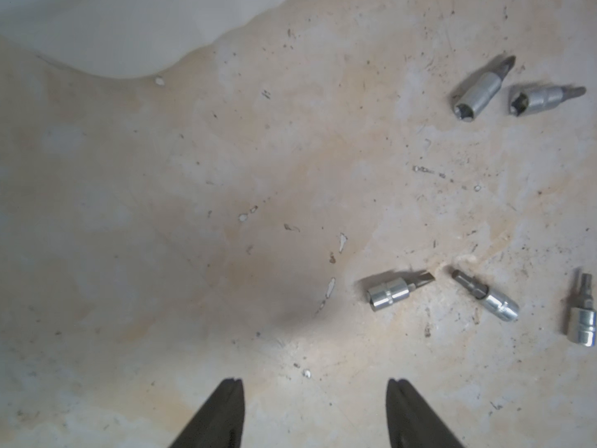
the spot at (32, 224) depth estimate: 122 mm.
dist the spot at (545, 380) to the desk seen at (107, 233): 229 mm.
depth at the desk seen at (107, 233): 124 mm.
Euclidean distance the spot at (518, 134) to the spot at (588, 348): 114 mm.
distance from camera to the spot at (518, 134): 127 mm.
